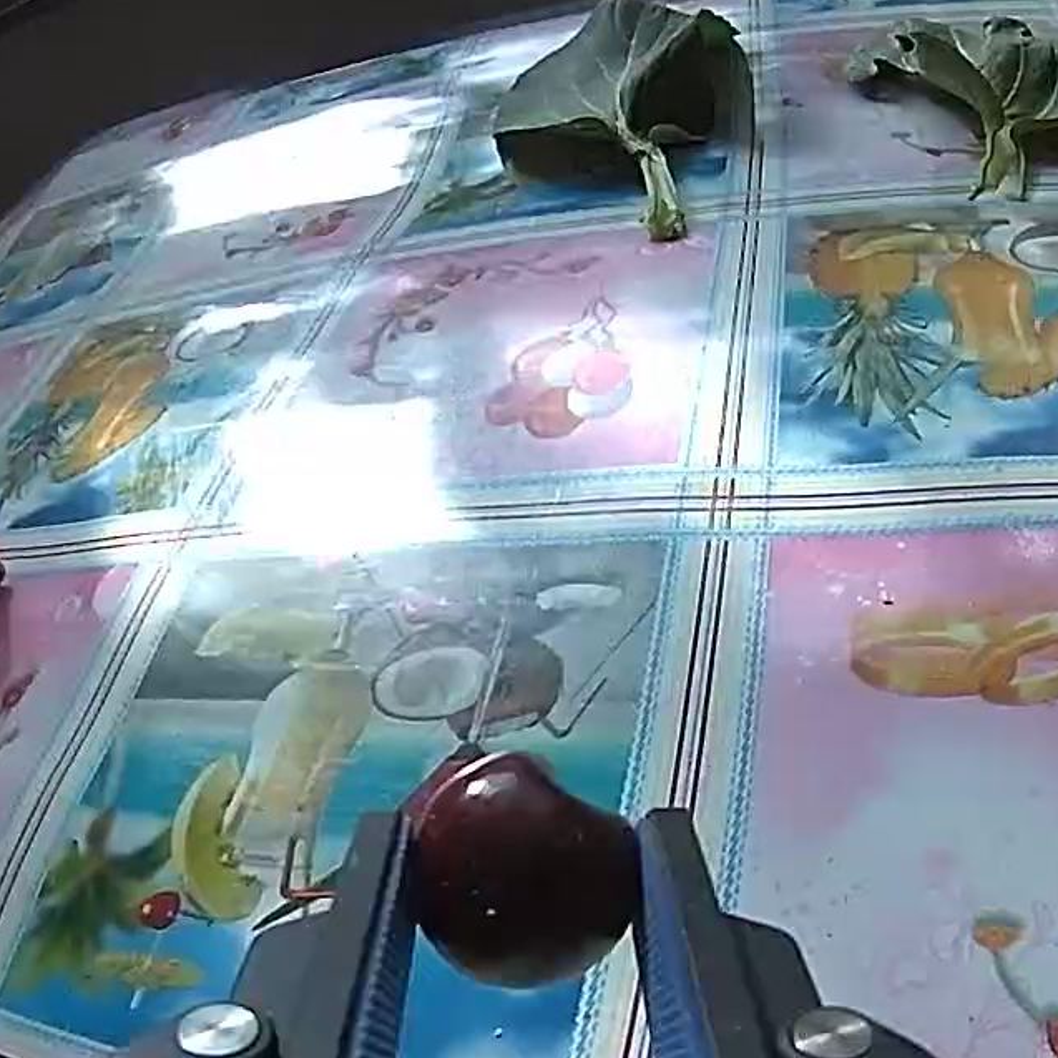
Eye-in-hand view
**Question:** Looking at the dark plum, how wide is it? (in cm) Just the number.
**Answer:** 2.9

**Question:** Of the patterned tablecloth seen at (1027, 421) and the dark plum, which lies nearer to the camera?
**Answer:** dark plum

